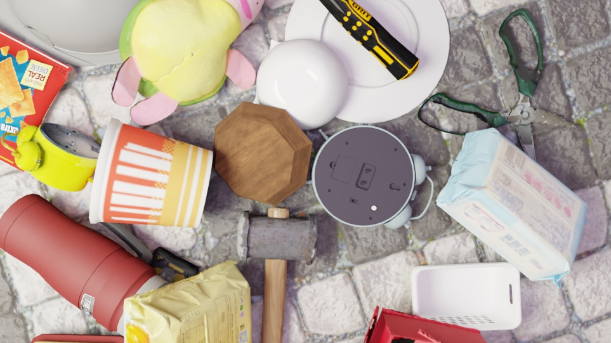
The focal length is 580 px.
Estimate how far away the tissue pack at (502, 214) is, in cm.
68.9
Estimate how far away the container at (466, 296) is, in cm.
71.7
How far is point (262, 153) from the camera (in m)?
0.688
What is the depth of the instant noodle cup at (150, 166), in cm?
68.5
